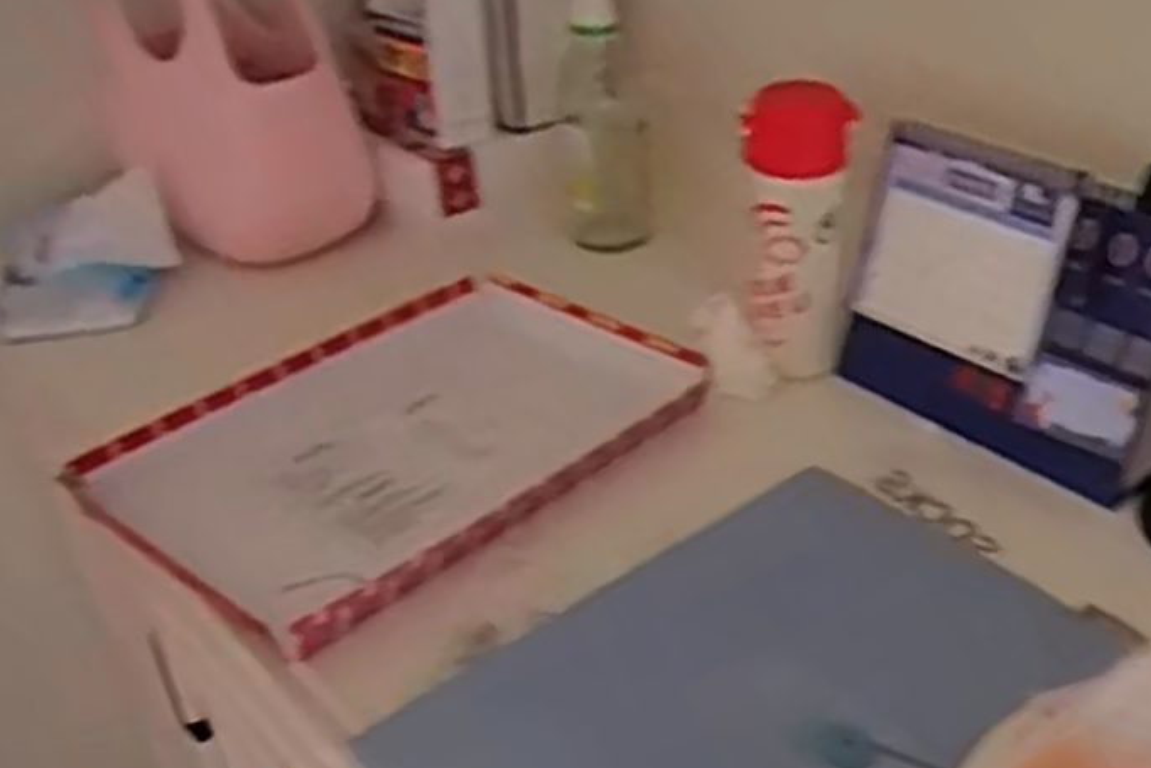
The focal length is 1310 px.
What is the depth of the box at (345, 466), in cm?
84.3
